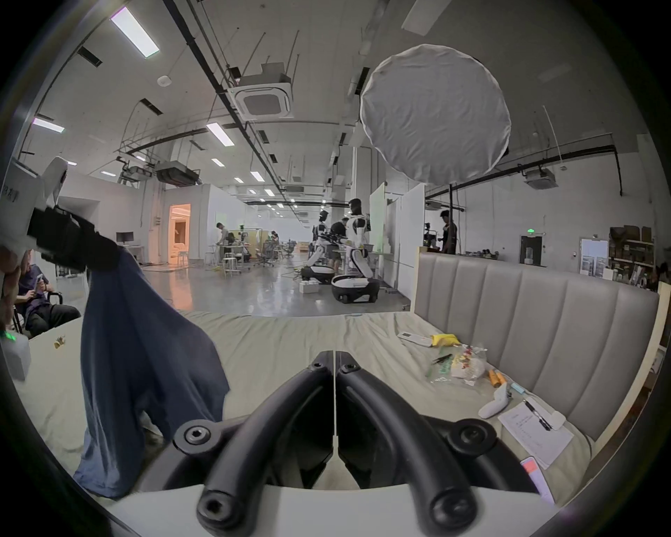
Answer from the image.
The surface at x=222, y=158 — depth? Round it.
About 5.9 metres.
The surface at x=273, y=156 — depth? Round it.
About 6.6 metres.
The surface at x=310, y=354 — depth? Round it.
About 0.6 metres.
